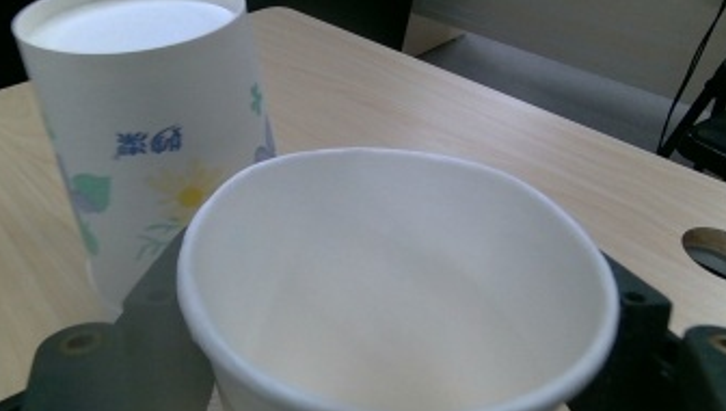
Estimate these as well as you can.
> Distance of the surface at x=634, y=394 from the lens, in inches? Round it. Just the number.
3
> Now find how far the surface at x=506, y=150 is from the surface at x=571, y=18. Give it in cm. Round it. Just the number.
129
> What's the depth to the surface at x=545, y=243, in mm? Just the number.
82
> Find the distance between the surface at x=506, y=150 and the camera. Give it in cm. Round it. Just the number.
39
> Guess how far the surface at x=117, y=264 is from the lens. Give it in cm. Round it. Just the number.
12
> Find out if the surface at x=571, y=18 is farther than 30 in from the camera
yes
